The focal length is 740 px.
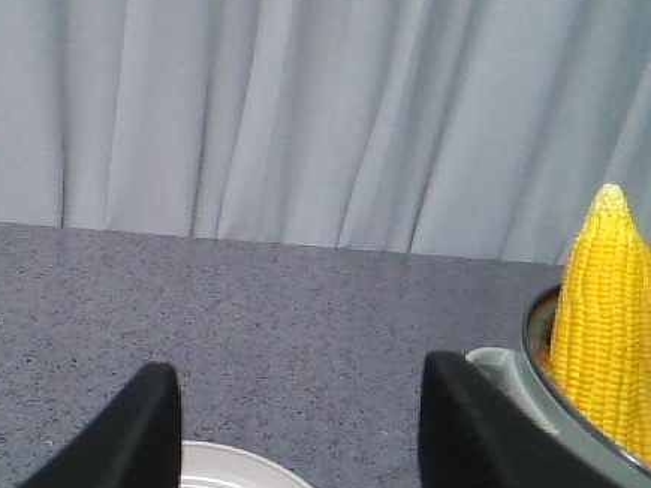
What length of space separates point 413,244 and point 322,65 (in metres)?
0.228

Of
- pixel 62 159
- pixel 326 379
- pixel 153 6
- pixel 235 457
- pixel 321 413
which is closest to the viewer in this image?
pixel 235 457

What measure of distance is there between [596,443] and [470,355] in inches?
3.45

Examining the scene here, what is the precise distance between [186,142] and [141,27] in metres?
0.122

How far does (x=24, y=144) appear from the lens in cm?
69.4

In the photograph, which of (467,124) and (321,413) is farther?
(467,124)

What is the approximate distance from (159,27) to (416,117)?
0.270m

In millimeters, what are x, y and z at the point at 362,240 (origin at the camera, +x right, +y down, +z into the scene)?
(40, -4, 810)

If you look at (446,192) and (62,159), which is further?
(446,192)

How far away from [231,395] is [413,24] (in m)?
0.376

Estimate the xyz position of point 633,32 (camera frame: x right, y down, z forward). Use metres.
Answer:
(0.310, -0.214, 0.761)

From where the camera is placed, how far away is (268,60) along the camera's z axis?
0.685m

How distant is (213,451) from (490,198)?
457mm

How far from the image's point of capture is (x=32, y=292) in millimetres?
629

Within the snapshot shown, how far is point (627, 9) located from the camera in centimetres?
75.4

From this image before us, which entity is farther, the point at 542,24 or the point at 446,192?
the point at 446,192

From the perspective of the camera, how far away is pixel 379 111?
28.98 inches

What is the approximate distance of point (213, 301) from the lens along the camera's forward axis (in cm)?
66.8

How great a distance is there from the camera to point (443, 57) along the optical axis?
0.736 m

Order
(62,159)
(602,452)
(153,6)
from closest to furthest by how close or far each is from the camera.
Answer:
(602,452) → (153,6) → (62,159)

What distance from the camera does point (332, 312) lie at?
68.8cm

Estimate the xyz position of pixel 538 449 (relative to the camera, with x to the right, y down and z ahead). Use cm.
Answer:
(2.5, 2.4, 9.0)

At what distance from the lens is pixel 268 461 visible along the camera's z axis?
0.460 m
